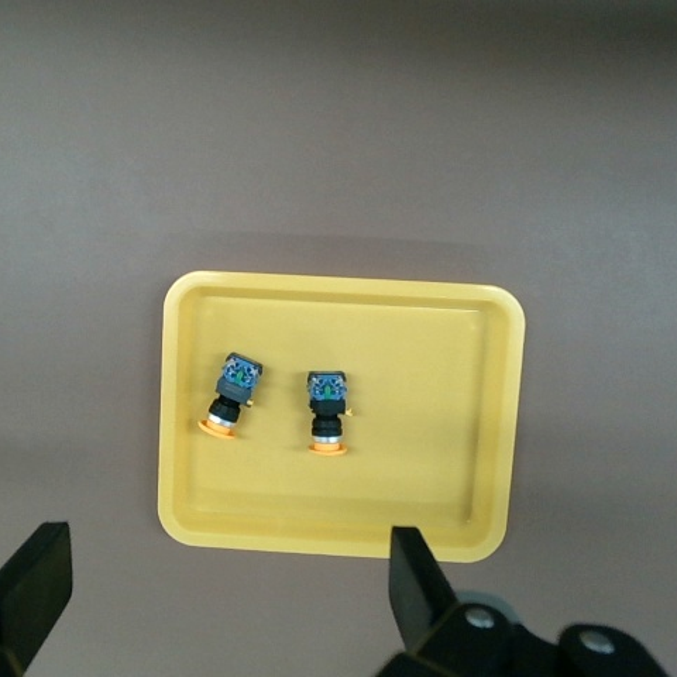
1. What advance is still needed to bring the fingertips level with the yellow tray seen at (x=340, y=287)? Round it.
35 centimeters
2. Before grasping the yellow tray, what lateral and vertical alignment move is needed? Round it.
right: 8 centimeters, up: 7 centimeters
